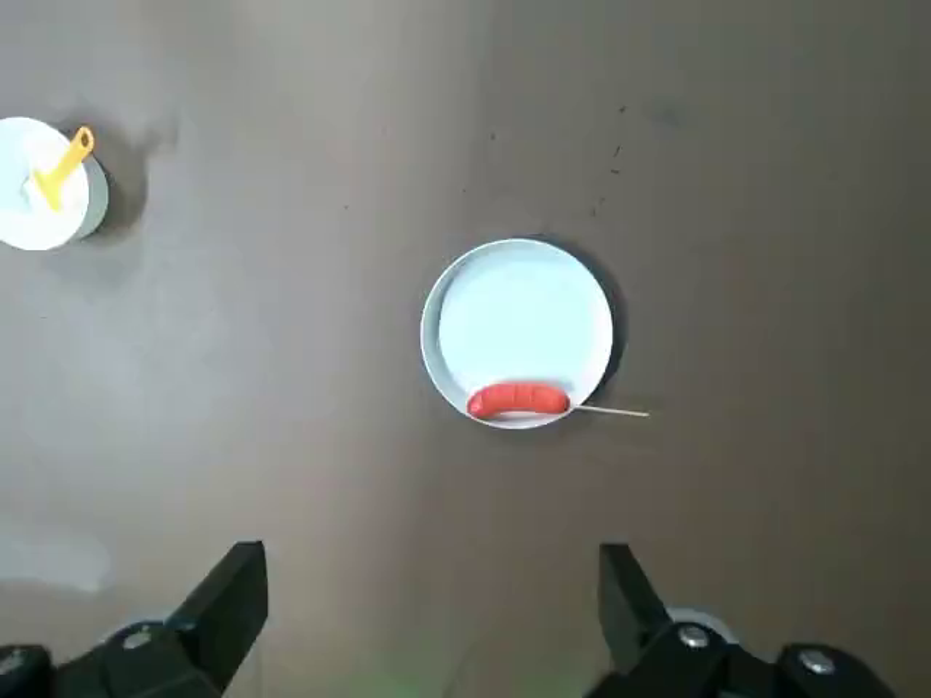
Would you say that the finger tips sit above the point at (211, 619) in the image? Yes.
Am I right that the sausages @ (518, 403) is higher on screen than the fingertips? Yes.
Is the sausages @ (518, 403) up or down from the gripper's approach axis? Move the gripper down.
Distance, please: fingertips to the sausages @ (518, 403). That's about 38.9 cm.
